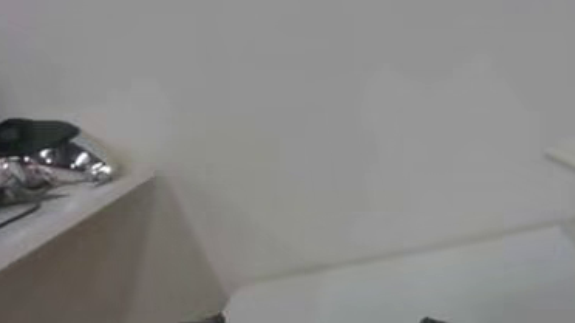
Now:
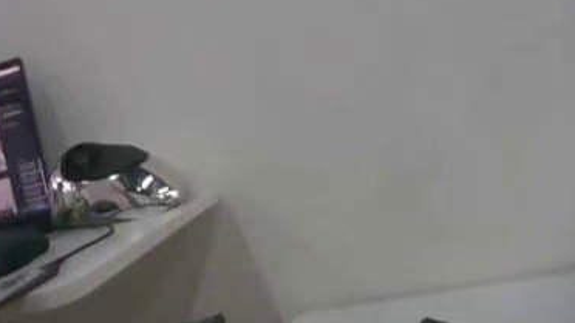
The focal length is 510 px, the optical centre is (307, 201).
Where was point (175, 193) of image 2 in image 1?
[108, 169]
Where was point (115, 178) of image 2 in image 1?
[45, 155]
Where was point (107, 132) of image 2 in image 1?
[38, 107]
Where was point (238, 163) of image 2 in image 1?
[173, 137]
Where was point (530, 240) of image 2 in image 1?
[460, 207]
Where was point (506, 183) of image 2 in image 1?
[435, 152]
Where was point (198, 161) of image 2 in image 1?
[133, 136]
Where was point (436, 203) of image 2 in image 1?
[369, 173]
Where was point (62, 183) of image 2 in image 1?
out of view
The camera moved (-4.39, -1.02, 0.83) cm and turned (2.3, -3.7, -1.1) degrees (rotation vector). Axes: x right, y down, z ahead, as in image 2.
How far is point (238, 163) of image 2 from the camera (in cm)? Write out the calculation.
Match in image 1: (173, 137)
Lens distortion: small
Corrected for the turn = (173, 137) rotated by (-2.3, 3.7, 1.1) degrees = (209, 156)
Shift in x = 209 - 238 = -29 px
Pixels from centre = 209 - 307 = -98 px
Depth = (focal length * move right - pixels from centre * move ahead) / shift = (510 * (-4.39) - (-98) * 0.83) / (-29) = (-2238.9 - (-81.34)) / (-29) = -2157.56 / (-29) = 74.4 cm
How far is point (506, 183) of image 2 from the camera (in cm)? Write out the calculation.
Match in image 1: (435, 152)
Lens distortion: small
Corrected for the turn = (435, 152) rotated by (-2.3, 3.7, 1.1) degrees = (471, 175)
Shift in x = 471 - 506 = -35 px
Pixels from centre = 471 - 307 = 164 px
Depth = (focal length * move right - pixels from centre * move ahead) / shift = (510 * (-4.39) - 164 * 0.83) / (-35) = (-2238.9 - 136.12) / (-35) = -2375.02 / (-35) = 67.9 cm
